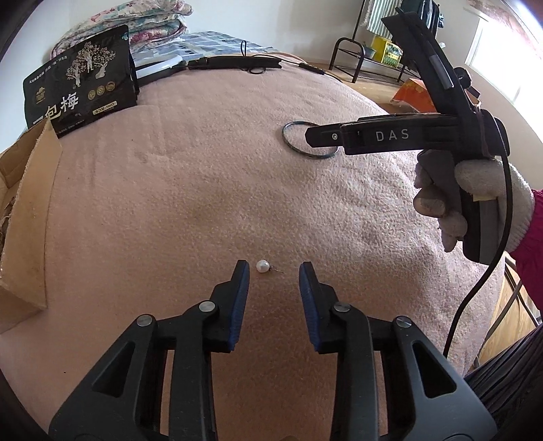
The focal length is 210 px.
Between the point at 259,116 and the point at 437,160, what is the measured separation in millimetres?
212

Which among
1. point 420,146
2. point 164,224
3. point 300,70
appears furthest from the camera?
point 300,70

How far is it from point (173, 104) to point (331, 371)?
0.360m

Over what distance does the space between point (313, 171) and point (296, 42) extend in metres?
1.955

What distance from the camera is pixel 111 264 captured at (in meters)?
0.121

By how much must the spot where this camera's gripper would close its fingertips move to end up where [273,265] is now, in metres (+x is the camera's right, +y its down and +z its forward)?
(0.001, 0.002, 0.013)

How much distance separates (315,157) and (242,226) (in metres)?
0.113

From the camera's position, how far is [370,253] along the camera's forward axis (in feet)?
0.526

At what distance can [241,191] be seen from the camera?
17.7 cm

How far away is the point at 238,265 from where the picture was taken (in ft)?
0.361

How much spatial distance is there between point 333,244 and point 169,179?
0.154 metres

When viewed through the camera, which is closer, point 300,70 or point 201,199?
point 201,199

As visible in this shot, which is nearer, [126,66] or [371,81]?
[126,66]

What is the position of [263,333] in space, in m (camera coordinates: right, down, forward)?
(-0.006, 0.075, 0.116)

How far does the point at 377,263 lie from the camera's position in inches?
6.12

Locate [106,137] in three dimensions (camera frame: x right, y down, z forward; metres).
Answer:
(-0.225, -0.104, 0.204)

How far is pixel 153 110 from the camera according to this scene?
0.809 ft

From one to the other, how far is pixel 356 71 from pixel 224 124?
1760 millimetres

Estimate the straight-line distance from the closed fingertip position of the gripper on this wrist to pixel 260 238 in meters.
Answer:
0.030

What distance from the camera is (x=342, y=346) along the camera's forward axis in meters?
0.060

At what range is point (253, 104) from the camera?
0.893 feet

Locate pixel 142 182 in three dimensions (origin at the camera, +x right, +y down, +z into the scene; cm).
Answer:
(-12.3, -3.0, 16.8)

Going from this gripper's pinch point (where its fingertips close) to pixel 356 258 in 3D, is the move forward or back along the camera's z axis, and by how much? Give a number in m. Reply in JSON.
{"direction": "forward", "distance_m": 0.025}

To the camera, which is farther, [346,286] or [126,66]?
[126,66]

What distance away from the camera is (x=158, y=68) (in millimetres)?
305

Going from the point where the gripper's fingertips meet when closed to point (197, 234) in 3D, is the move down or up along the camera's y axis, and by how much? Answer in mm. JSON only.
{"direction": "up", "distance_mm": 20}

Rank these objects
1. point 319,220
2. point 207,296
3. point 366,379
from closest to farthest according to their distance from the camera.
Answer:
point 366,379
point 207,296
point 319,220
